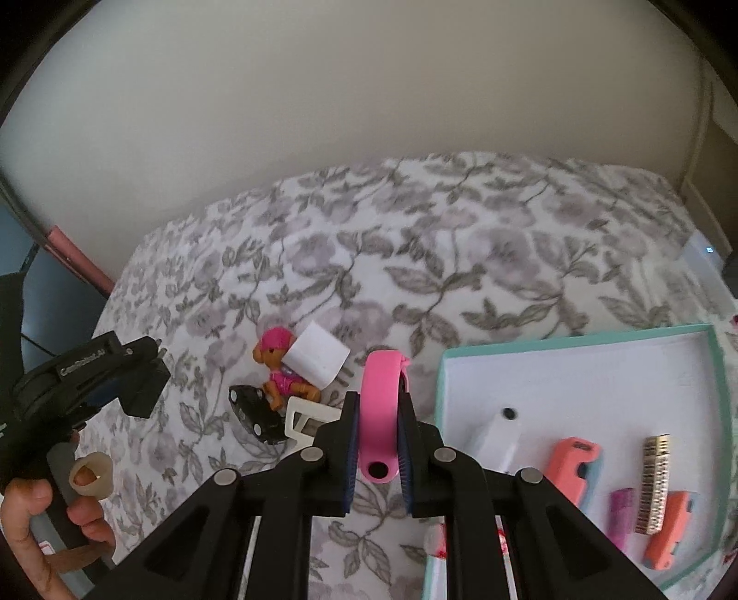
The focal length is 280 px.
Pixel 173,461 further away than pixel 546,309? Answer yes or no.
yes
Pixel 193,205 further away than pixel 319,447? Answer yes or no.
yes
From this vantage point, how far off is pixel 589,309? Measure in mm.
201 mm
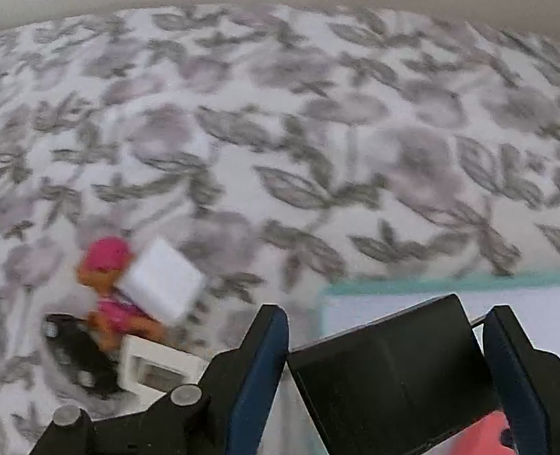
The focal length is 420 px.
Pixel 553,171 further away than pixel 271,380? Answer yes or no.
yes
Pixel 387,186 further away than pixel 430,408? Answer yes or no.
yes
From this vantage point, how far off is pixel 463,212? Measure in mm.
277 mm
